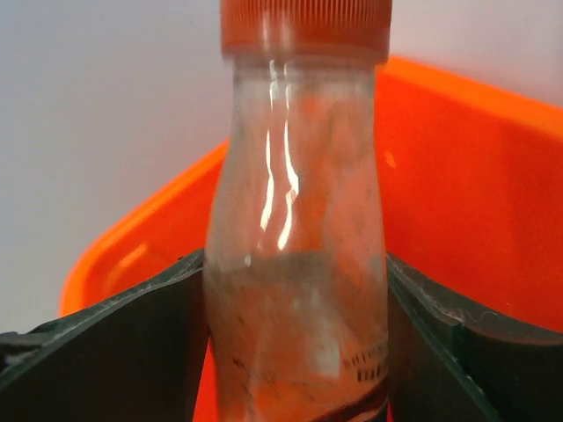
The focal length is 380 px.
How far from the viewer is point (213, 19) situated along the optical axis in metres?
0.39

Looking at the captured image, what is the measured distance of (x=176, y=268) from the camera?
11.9 centimetres

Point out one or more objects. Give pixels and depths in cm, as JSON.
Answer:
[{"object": "red cap", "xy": [306, 28], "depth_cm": 8.9}]

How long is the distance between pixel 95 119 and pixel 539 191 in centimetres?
36.6

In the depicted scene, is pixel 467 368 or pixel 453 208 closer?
pixel 467 368

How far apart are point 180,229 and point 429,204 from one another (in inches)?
8.02

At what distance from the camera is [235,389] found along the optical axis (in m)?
0.10

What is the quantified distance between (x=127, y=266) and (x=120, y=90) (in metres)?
0.18

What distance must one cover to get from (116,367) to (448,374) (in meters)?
0.06

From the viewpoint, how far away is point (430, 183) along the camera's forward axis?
293mm

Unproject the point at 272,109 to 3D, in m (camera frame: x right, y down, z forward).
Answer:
(-0.002, -0.025, 0.095)

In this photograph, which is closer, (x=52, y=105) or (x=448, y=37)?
(x=448, y=37)

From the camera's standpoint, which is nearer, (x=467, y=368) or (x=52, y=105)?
(x=467, y=368)

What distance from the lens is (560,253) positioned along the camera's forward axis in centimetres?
21.2

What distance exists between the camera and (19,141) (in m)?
0.34

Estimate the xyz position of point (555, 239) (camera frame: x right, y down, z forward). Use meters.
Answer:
(0.157, 0.016, 0.209)

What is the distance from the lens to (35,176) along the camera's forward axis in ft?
1.18

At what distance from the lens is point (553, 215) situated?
202mm
